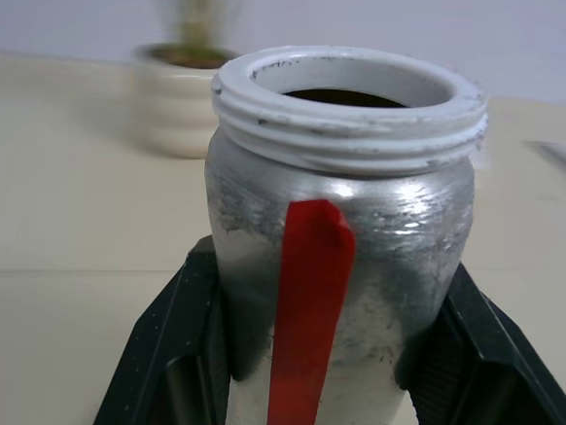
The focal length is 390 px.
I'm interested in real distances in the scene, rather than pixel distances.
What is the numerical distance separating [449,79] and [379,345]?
47mm

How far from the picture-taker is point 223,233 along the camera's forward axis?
6.2cm

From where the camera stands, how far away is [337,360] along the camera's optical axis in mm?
63

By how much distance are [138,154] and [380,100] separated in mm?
267

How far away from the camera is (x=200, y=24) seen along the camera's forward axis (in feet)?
1.046

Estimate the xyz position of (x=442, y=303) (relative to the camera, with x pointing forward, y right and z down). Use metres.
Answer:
(0.067, 0.028, 0.016)

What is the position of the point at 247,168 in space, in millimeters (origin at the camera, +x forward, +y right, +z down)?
(57, -5, -6)

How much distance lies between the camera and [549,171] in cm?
37.1

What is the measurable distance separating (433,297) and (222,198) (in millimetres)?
38

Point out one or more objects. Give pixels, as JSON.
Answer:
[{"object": "jar", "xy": [339, 265]}]

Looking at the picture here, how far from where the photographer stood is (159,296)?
0.067m

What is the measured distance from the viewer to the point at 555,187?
1.135 feet

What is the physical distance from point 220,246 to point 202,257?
12mm

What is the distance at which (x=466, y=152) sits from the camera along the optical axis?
0.186ft

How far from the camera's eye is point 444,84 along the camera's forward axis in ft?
0.216
